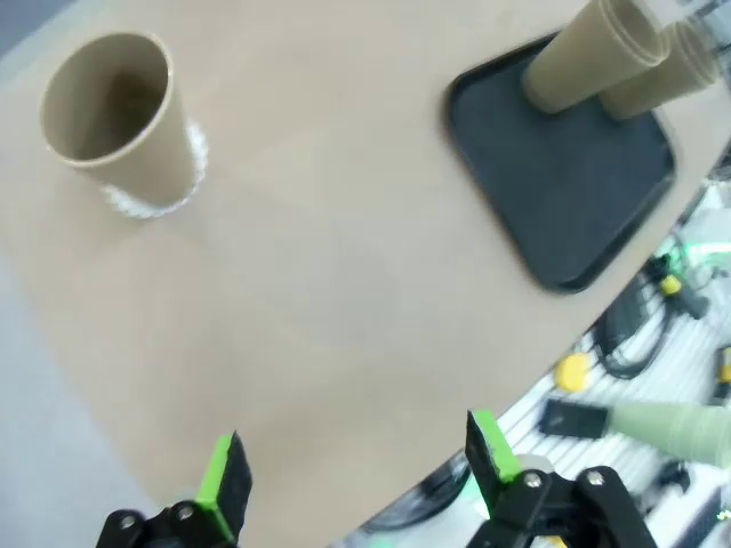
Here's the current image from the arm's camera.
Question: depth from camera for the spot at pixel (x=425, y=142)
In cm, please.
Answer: 37.2

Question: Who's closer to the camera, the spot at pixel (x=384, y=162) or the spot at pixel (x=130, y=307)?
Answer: spot at pixel (x=130, y=307)

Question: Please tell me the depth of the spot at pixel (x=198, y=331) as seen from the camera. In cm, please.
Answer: 31.3

